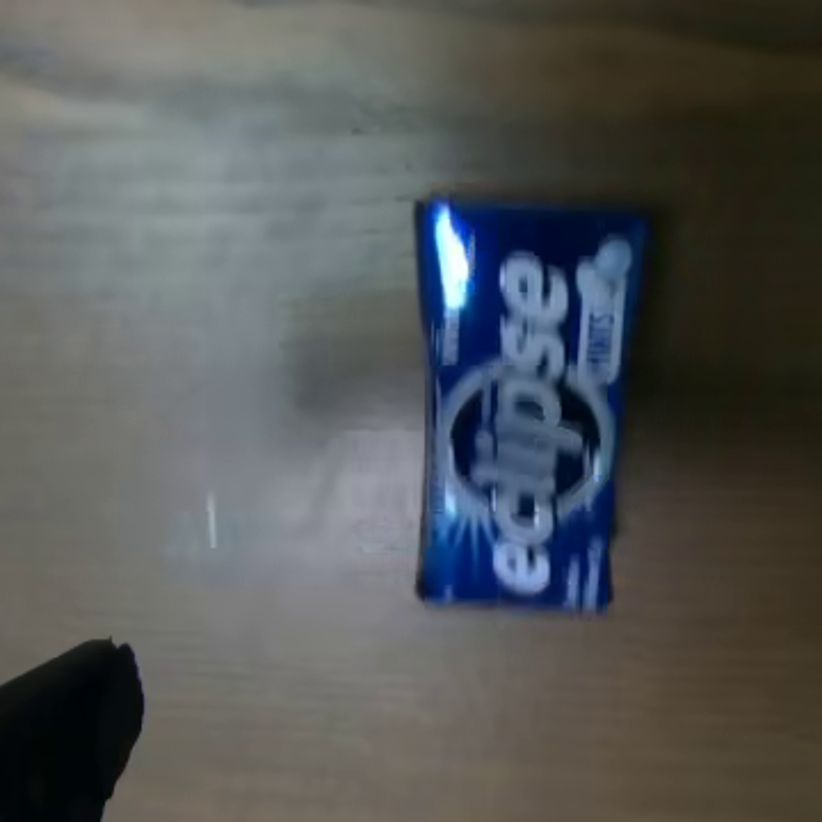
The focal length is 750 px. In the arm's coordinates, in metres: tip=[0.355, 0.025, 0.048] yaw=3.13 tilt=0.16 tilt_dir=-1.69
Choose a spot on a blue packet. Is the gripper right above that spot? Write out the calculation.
Blue packet: pixel (526, 409)
Spot straight below the gripper: (494, 518)
Gap right in the picture ≈ 0.005 m
Gap up in the picture ≈ 0.021 m
Picture right, in the arm's axes = (cos(yaw), sin(yaw)) = (cos(3.13), sin(3.13)) = (-1.000, 0.012)
Picture up, in the arm's axes = (-sin(yaw), cos(yaw)) = (-0.012, -1.000)
Move = gap right × picture right + gap up × picture up = 0.005 × (-1.000, 0.012) + 0.021 × (-0.012, -1.000) = (-0.005, -0.021) m
Goal = tip + move = (0.355, 0.025) + (-0.005, -0.021) = (0.350, 0.004) m
Distance to move = √((-0.005)² + (-0.021)²) = 0.022 m
Lined up (within 0.02 m)? 0.022 ≥ 0.02, so no
